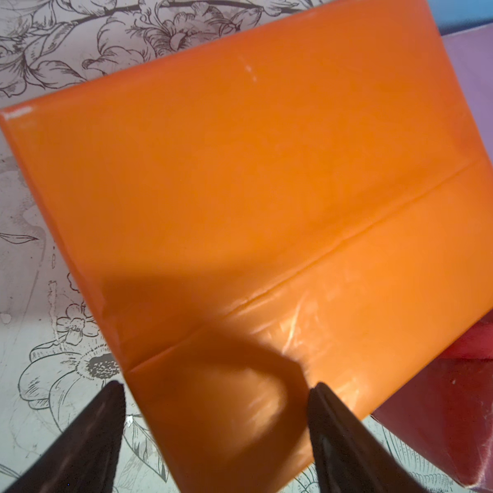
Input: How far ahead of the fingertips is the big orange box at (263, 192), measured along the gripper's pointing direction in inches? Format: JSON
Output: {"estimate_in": 1}
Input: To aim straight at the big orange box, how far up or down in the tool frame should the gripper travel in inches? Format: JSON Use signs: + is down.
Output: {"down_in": -2}
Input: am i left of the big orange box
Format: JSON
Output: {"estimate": true}
